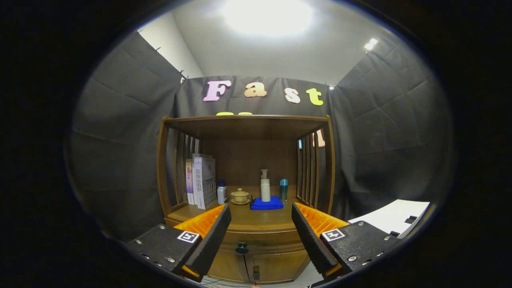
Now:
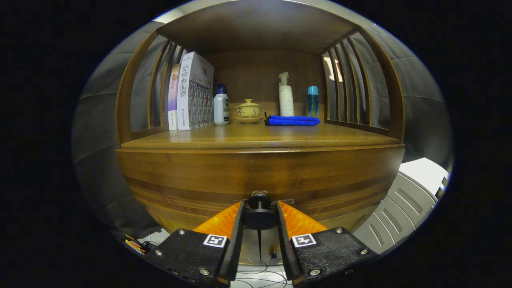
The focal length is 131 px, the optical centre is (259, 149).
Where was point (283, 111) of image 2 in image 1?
[263, 197]
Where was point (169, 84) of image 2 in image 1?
[185, 174]
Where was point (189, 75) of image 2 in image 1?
[201, 177]
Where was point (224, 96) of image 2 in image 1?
[224, 188]
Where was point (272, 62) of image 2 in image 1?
[257, 152]
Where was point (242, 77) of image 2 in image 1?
[235, 166]
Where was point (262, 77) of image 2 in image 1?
[250, 166]
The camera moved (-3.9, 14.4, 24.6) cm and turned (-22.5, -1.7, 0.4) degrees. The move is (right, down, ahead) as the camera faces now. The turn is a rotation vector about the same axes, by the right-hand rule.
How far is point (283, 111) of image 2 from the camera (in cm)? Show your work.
In image 1: (263, 197)
Lens distortion: too large to triangulate
Depth by eye ~ 38.2 cm
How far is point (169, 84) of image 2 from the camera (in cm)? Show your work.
In image 1: (185, 174)
Lens distortion: too large to triangulate
Depth by eye ~ 26.6 cm
